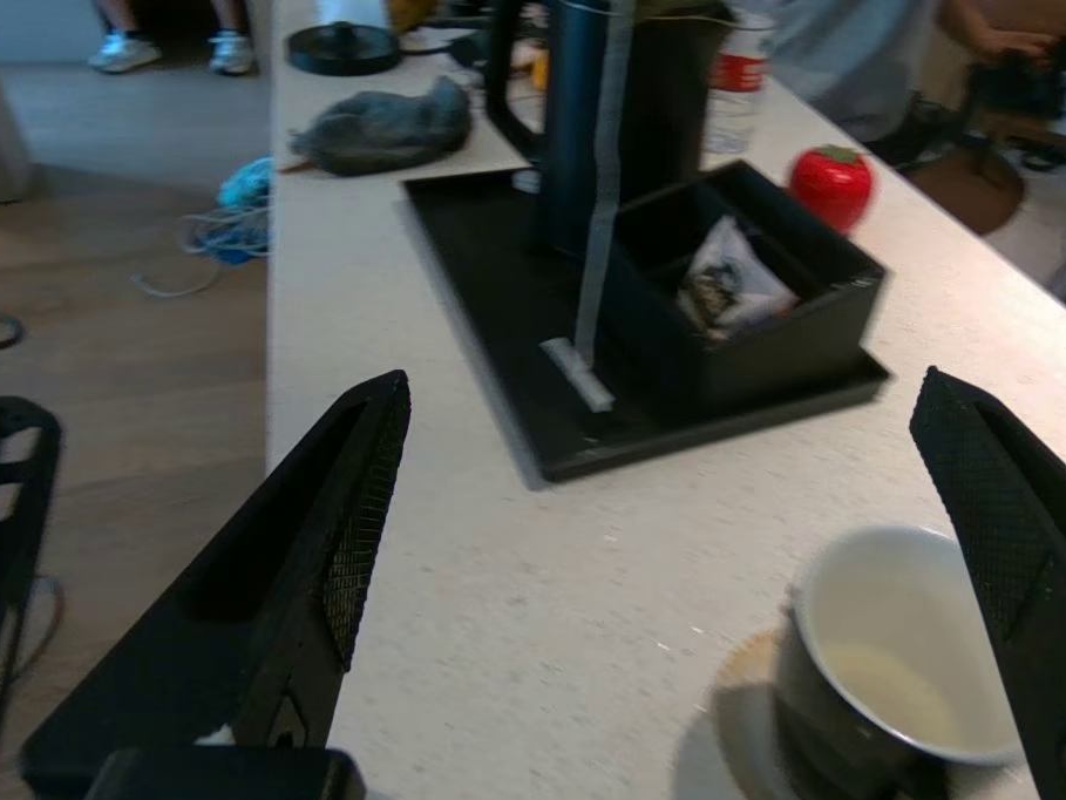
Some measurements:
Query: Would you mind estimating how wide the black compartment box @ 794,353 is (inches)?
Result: roughly 7.5 inches
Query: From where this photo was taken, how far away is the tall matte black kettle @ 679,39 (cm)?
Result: roughly 49.9 centimeters
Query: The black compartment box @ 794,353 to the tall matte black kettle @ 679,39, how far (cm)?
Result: roughly 22.5 centimeters
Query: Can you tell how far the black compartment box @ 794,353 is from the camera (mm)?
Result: roughly 454 millimeters
